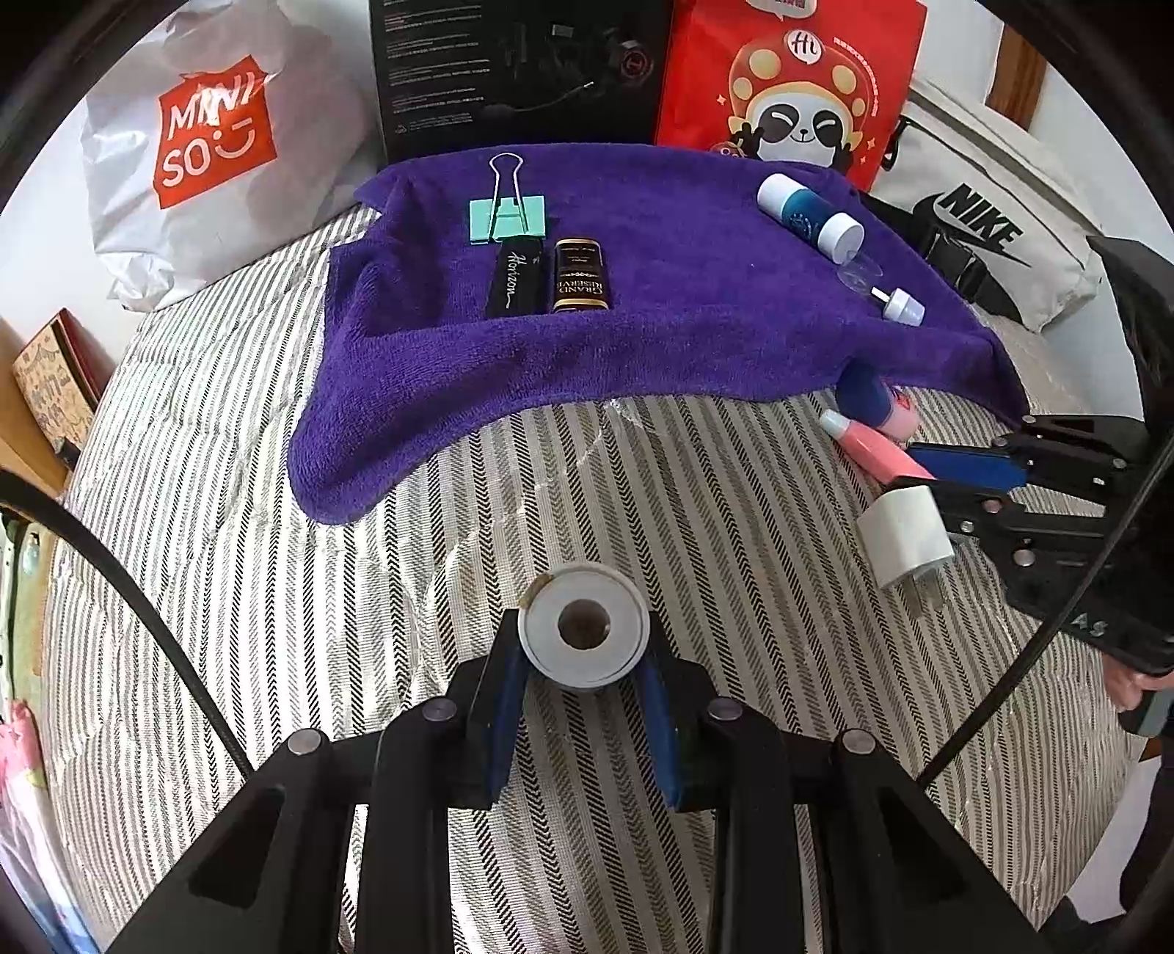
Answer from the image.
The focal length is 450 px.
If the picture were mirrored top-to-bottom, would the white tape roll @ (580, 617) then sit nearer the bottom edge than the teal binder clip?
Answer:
No
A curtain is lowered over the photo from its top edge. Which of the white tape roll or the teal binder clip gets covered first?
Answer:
The teal binder clip
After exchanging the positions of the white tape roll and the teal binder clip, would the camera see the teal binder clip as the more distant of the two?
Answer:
No
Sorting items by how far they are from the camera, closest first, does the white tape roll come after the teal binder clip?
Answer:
No
